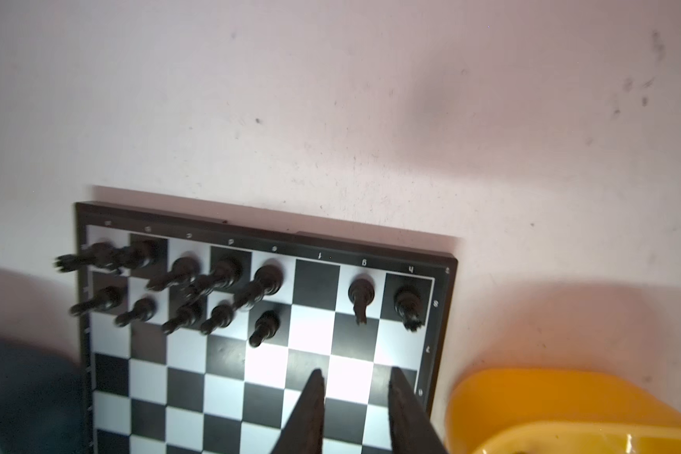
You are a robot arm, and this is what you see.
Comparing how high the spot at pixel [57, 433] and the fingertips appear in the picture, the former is lower.
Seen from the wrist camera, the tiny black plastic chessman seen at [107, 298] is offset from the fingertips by 181 mm to the left.
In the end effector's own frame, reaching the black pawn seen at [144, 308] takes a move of 151 mm to the left, 46 mm down and 89 mm forward.
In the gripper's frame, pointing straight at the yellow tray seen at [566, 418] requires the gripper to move down.
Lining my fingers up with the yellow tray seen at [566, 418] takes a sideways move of 111 mm to the right.
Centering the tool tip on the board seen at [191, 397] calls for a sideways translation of 125 mm to the left.
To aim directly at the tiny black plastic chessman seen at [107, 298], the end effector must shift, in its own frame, down.
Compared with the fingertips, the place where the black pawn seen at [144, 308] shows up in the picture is higher.
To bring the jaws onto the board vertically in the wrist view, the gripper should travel 114 mm down.
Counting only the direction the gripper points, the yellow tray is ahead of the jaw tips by 17 mm.
